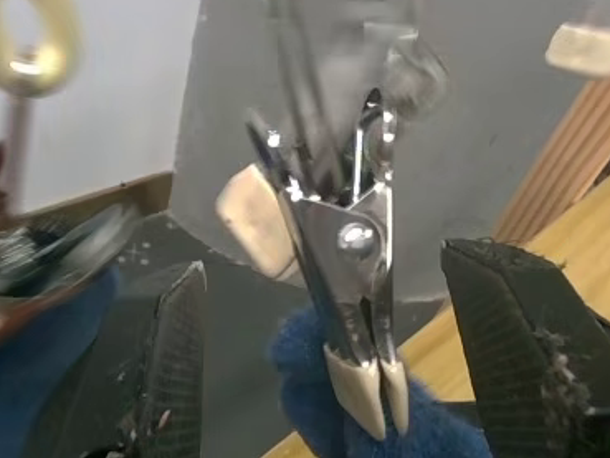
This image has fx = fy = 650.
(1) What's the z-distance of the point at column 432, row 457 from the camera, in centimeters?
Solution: 11.9 cm
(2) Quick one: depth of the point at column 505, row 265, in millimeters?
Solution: 93 mm
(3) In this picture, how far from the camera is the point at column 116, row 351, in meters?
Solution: 0.077 m
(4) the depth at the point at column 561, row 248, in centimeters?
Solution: 45.4 cm
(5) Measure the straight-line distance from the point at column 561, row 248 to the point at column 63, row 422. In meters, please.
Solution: 0.436 m
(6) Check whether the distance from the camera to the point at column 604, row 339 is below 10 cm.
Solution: Yes
